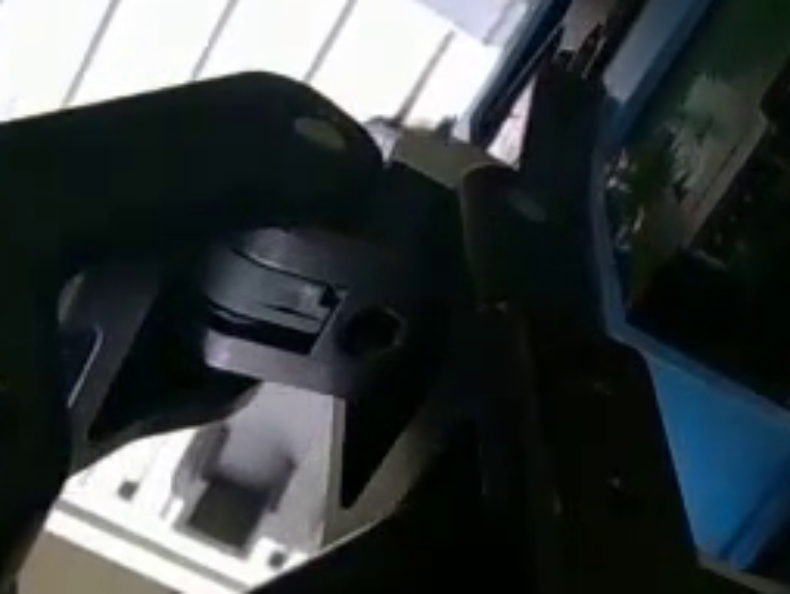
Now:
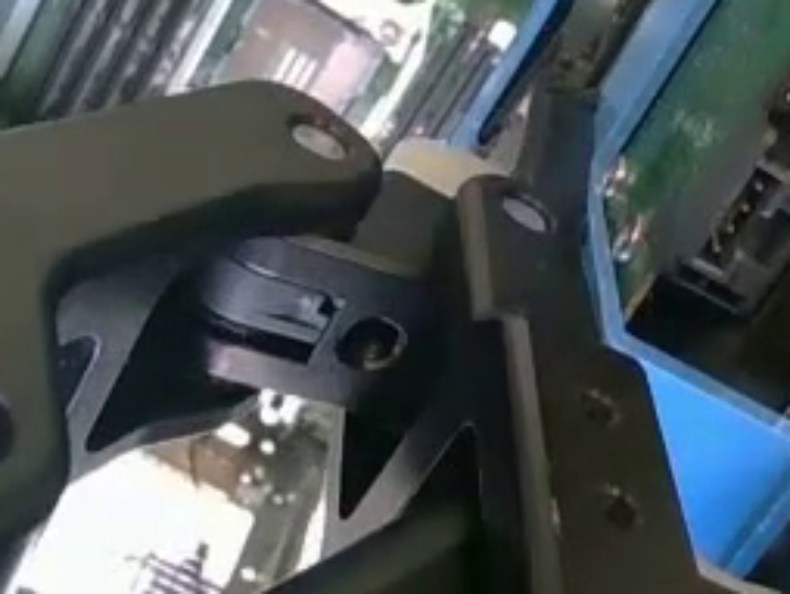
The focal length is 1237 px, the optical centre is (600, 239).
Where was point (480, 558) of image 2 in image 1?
on the gripper
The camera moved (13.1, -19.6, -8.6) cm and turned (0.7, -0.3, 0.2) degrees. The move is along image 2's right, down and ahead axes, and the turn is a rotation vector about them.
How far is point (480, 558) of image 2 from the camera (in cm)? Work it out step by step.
Same point in image 1: it moves with the camera, so can't triangulate
Depth by eye: about 8.3 cm
